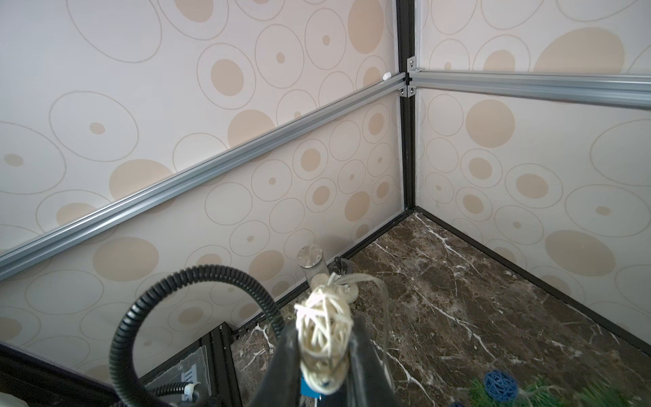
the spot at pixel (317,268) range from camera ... 57.2 cm
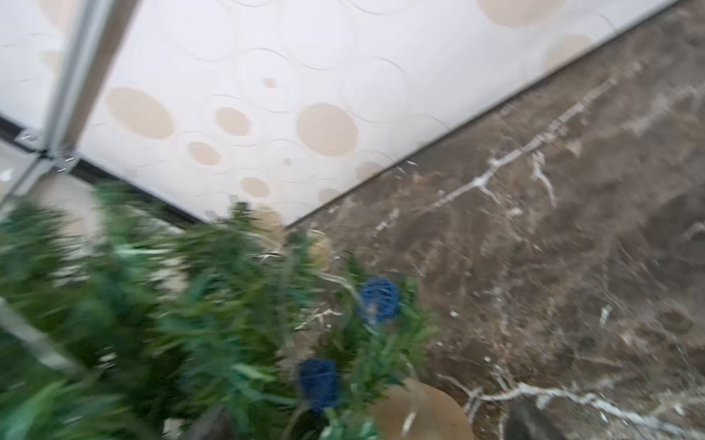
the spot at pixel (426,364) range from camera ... 37.1 cm
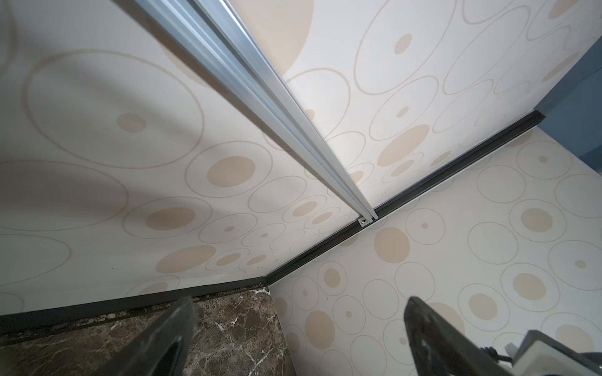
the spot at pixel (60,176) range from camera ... 17.4 cm
